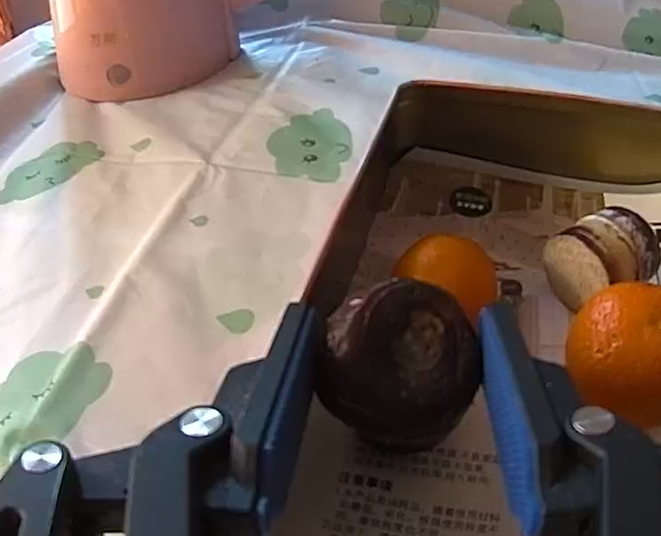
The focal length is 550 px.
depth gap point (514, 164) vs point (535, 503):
166 mm
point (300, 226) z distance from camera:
226 mm
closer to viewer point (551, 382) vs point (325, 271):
point (551, 382)
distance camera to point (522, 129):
221 mm
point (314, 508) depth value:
137 mm
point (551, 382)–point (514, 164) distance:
166 mm
